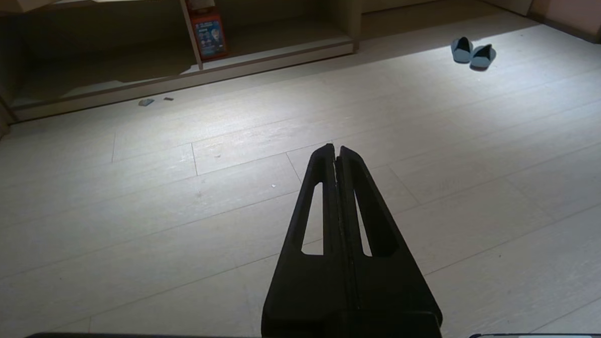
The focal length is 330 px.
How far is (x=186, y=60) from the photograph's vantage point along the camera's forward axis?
1.623 meters

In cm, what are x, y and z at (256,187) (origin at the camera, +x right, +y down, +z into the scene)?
(-14.0, 5.8, 106.3)

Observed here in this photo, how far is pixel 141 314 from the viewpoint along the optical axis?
0.778 m

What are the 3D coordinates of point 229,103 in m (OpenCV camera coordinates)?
(-0.309, -0.290, 1.452)

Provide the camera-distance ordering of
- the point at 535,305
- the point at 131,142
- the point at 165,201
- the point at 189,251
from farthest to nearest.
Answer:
the point at 131,142 → the point at 165,201 → the point at 189,251 → the point at 535,305

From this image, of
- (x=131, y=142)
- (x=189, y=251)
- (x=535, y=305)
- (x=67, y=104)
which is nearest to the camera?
(x=535, y=305)

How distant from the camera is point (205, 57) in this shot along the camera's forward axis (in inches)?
63.43

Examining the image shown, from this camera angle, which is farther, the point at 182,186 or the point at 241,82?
the point at 241,82

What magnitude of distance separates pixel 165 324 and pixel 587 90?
1811 millimetres

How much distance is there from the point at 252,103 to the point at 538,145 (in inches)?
44.05

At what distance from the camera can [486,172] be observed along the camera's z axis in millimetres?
1055

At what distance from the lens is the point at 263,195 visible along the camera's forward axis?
103.4 cm

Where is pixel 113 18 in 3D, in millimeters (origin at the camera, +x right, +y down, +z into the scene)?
(-970, -781, 1704)

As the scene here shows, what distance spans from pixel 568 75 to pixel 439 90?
0.632 metres

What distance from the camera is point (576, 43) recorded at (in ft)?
5.639

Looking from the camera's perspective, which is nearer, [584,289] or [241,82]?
[584,289]

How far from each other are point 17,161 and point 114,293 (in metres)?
0.799

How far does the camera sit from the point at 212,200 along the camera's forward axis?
1032 millimetres

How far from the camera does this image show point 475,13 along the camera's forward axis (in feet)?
6.835

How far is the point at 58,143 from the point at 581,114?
2.069 metres

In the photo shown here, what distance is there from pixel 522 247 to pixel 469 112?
0.646 m

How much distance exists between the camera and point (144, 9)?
1725mm

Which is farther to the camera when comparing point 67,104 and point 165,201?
point 67,104
